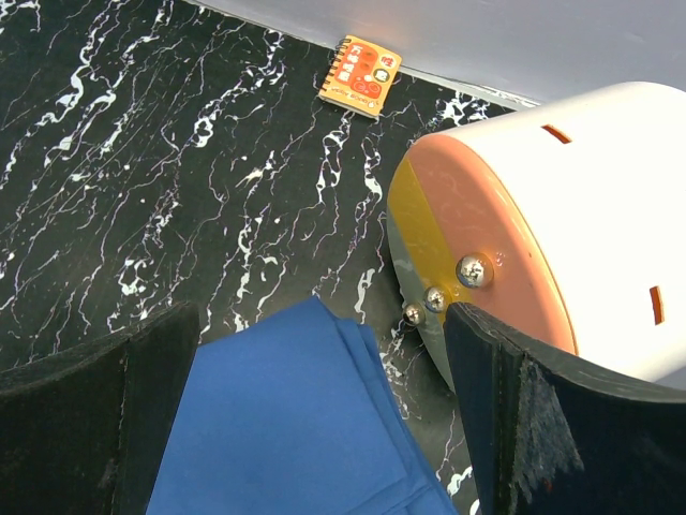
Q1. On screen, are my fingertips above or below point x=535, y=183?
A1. below

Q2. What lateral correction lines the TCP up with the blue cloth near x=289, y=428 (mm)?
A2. left: 36

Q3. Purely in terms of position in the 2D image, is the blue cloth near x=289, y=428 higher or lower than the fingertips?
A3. lower

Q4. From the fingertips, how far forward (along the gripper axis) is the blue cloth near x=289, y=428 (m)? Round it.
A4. 0.03

